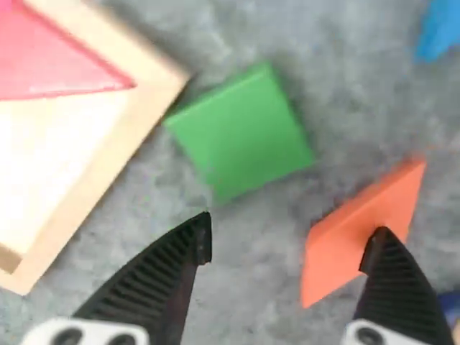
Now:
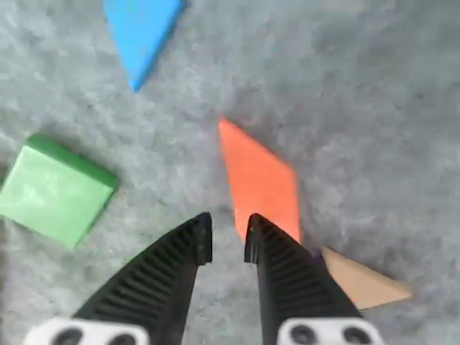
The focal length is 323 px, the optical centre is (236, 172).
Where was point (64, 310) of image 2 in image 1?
hidden
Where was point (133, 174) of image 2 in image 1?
[331, 142]
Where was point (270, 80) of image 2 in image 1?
out of view
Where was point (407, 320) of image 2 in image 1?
out of view
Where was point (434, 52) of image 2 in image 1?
out of view
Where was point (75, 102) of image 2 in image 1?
[326, 36]
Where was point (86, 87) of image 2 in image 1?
[352, 24]
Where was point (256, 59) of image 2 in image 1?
out of view
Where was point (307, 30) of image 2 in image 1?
out of view
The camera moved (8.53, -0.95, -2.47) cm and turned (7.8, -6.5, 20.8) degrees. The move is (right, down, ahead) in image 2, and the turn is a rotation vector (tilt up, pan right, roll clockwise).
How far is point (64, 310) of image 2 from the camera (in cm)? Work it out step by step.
Match in image 1: hidden, so can't triangulate
Depth by eye ≈ 16.2 cm
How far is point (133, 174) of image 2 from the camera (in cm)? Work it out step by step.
Match in image 1: (331, 142)
Lens distortion: small
With the camera's turn undone = (331, 142) rotated by (-7.8, 6.5, -20.8) degrees = (361, 145)
Parallax in x = 361 − 133 = 228 px
Pixels from centre = 361 − 236 = 125 px
Depth = (focal length × move right − pixels from centre × move ahead) / parallax = (323 × 8.53 − 125 × (-2.47)) / 228 = (2755.19 − (-308.75)) / 228 = 3063.94 / 228 = 13.4 cm
